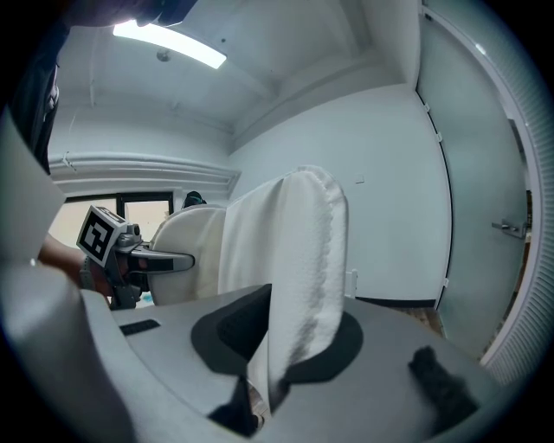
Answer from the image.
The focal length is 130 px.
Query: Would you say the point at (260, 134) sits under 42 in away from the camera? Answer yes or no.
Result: No.
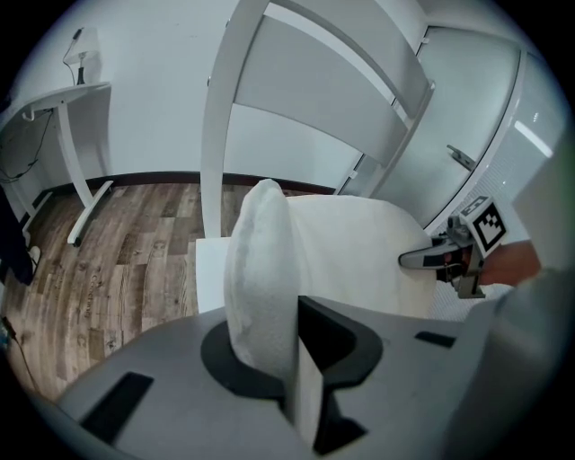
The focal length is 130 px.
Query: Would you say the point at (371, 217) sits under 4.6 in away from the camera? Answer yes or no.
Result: No.
